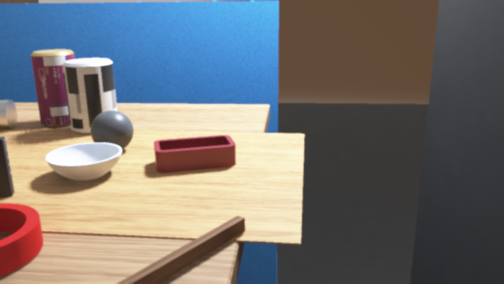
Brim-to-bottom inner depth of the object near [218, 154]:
20 millimetres
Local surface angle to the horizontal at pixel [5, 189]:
90°
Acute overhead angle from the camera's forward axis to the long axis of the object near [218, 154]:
76°
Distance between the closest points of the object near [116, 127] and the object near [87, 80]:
67 millimetres
